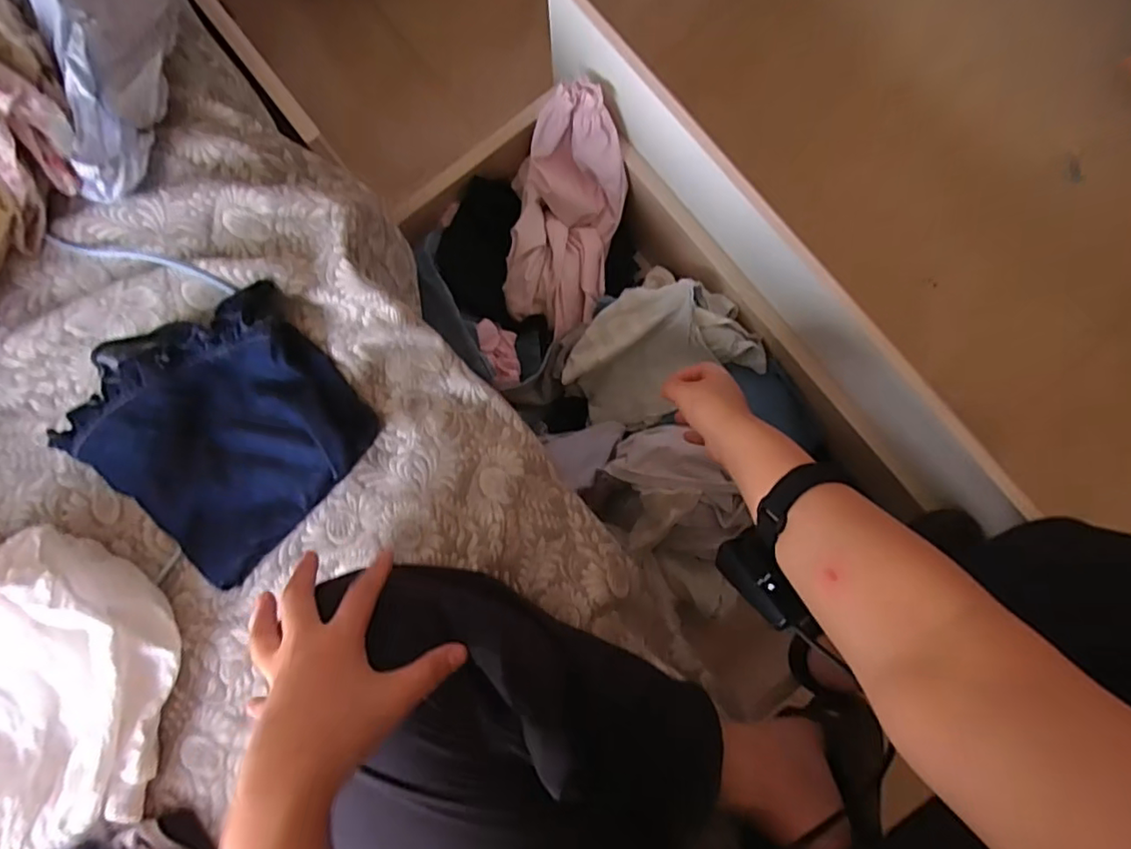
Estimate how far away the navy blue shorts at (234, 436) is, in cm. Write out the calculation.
Opposite edges: (281, 293), (102, 478)
Actual size ~ 21.0 cm
Size in the image = sqrt((281 - 102)**2 + (478 - 293)**2) = 257 px
Focal length ~ 600 px
Distance = focal length * actual size / size in the image = 600 * 21.0 / 257 = 49.0 cm
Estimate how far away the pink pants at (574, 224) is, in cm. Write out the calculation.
Opposite edges: (592, 81), (536, 316)
Actual size ~ 30.8 cm
Size in the image = sqrt((592 - 536)**2 + (316 - 81)**2) = 242 px
Distance = focal length * actual size / size in the image = 600 * 30.8 / 242 = 76.4 cm
